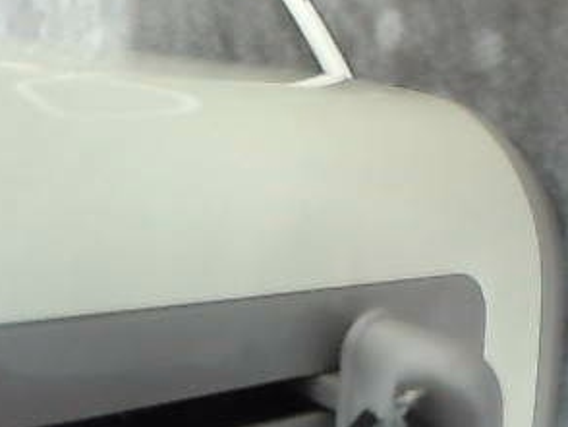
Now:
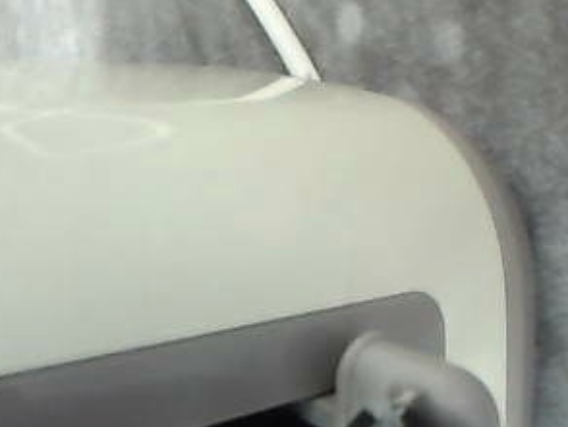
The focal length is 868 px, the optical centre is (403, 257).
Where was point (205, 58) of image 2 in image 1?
[237, 58]
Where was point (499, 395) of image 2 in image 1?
[531, 381]
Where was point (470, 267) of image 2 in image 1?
[512, 255]
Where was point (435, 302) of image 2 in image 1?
[478, 284]
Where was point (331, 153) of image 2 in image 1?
[391, 137]
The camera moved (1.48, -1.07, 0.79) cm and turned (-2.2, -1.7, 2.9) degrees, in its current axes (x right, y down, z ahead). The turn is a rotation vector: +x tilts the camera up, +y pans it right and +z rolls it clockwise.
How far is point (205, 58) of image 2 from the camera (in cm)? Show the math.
In image 1: (237, 58)
Lens distortion: small
Corrected for the turn = (237, 58) rotated by (2.2, 1.7, -2.9) degrees = (251, 32)
Parallax in x = 251 - 205 = 46 px
Pixels from centre = 251 - 403 = -152 px
Depth = (focal length × move right - pixels from centre × move ahead) / parallax = (868 × 1.48 - (-152) × 0.79) / 46 = (1284.64 - (-120.08)) / 46 = 1404.72 / 46 = 30.5 cm
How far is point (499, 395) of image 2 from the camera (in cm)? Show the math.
In image 1: (531, 381)
Lens distortion: small
Corrected for the turn = (531, 381) rotated by (2.2, 1.7, -2.9) degrees = (562, 340)
Parallax in x = 562 - 499 = 63 px
Pixels from centre = 562 - 403 = 159 px
Depth = (focal length × move right - pixels from centre × move ahead) / parallax = (868 × 1.48 - 159 × 0.79) / 63 = (1284.64 - 125.61) / 63 = 1159.03 / 63 = 18.4 cm
